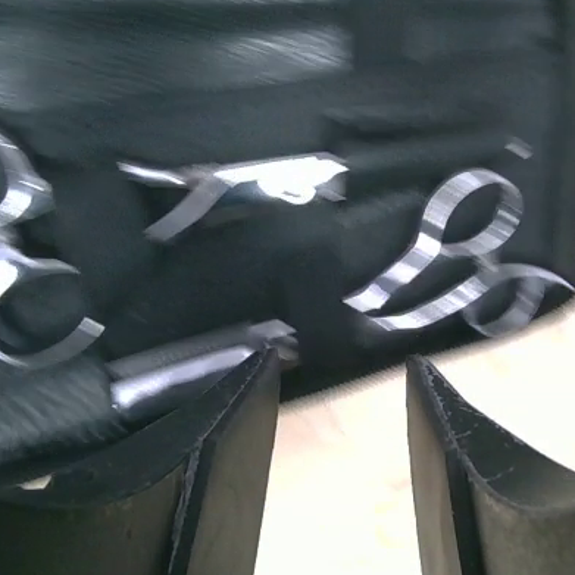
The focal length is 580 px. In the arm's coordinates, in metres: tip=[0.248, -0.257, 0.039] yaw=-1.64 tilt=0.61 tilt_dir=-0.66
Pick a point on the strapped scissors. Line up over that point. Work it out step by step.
Strapped scissors: pixel (28, 196)
Going straight down, the gripper lands at: (320, 337)
Error right in the image ≈ -0.065 m
Error up in the image ≈ 0.047 m
Image right, in the arm's axes = (cos(yaw), sin(yaw)) = (cos(-1.64), sin(-1.64)) = (-0.069, -0.998)
Image up, in the arm's axes = (-sin(yaw), cos(yaw)) = (0.998, -0.069)
Move = error right × image right + error up × image up = -0.065 × (-0.069, -0.998) + 0.047 × (0.998, -0.069) = (0.051, 0.062) m
Goal = tip + move = (0.248, -0.257) + (0.051, 0.062) = (0.299, -0.195) m
Distance to move = √(0.051² + 0.062²) = 0.080 m
Lined up before moving (within 0.02 m)? 0.080 ≥ 0.02, so no
